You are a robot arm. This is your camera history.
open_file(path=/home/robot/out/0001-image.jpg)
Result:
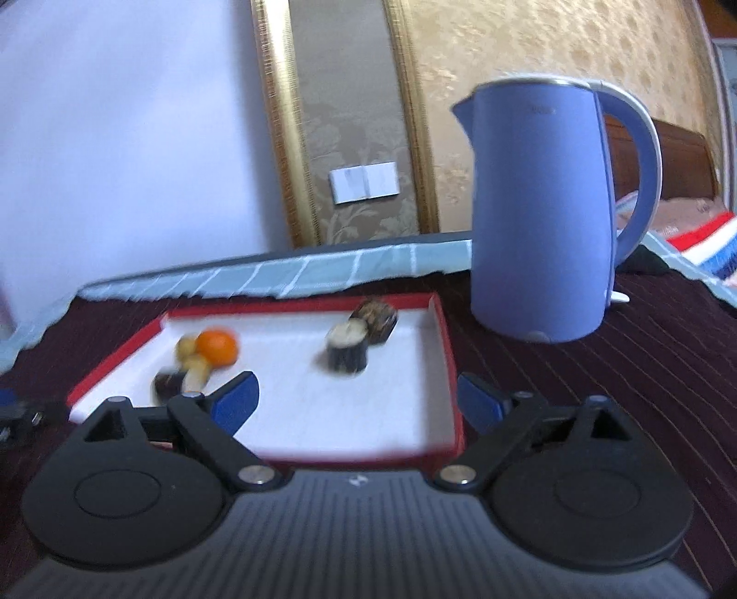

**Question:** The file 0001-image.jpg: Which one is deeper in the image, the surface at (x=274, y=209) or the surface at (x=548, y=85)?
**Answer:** the surface at (x=274, y=209)

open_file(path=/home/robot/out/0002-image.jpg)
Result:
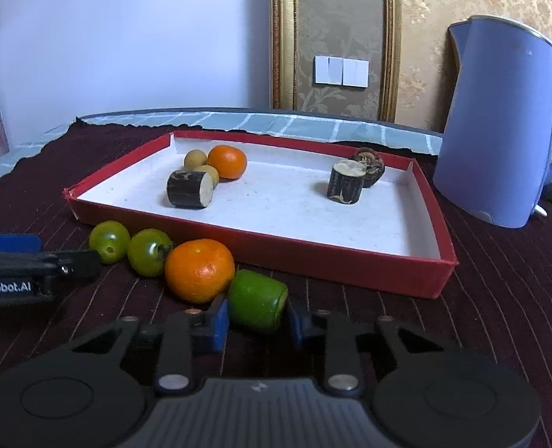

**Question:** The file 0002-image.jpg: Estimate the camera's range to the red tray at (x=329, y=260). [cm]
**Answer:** 17.5 cm

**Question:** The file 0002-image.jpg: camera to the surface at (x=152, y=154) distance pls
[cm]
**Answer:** 33.7 cm

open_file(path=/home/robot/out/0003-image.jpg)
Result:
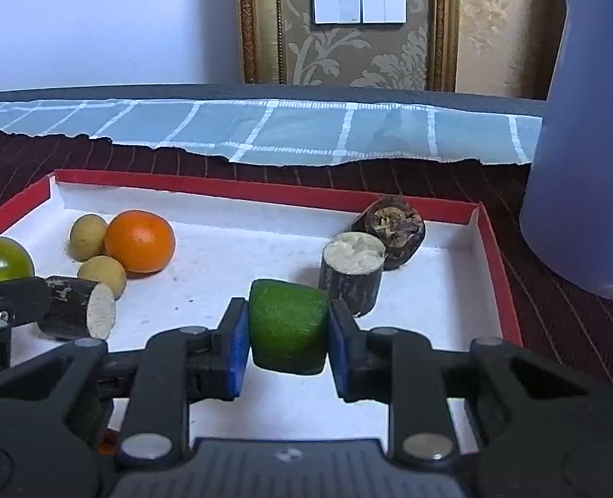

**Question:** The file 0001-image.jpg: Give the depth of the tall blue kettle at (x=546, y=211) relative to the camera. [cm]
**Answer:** 24.2 cm

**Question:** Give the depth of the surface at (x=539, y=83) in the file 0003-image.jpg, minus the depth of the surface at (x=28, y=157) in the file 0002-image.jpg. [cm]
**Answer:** 49.5 cm

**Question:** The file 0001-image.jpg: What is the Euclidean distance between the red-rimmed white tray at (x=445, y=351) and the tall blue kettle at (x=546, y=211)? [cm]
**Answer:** 13.9 cm

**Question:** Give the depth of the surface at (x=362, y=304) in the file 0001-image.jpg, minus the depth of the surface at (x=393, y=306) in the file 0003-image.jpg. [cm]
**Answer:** 5.3 cm

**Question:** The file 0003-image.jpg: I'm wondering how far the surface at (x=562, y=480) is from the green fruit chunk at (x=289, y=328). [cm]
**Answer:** 9.2 cm

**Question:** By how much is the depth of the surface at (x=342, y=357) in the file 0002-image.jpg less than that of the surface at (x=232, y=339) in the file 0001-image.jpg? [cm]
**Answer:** 23.8 cm

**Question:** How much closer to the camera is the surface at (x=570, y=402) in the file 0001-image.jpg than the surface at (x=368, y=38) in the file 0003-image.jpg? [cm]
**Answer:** 62.0 cm

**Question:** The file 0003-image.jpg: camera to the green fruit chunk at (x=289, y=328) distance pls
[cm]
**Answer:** 13.4 cm

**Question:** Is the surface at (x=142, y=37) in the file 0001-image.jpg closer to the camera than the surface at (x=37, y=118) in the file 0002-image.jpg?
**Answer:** yes

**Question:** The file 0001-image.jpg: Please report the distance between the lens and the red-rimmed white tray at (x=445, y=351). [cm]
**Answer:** 24.4 cm

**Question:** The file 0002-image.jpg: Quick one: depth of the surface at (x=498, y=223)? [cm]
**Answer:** 25.7 cm

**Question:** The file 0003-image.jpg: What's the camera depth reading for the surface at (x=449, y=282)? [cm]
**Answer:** 28.0 cm

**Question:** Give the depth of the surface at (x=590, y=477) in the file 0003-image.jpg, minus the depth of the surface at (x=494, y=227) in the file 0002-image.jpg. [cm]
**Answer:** -20.5 cm

